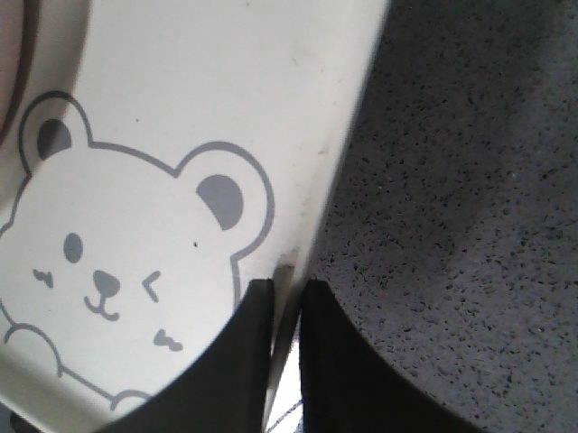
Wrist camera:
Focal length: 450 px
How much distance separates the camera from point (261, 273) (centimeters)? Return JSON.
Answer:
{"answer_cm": 13}
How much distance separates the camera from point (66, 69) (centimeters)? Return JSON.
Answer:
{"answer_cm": 15}
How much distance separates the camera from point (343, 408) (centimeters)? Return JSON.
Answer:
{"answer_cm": 6}
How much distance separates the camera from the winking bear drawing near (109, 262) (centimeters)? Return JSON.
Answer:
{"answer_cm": 15}
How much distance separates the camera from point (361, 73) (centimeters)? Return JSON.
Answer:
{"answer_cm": 12}
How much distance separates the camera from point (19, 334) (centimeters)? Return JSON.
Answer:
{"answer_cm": 16}
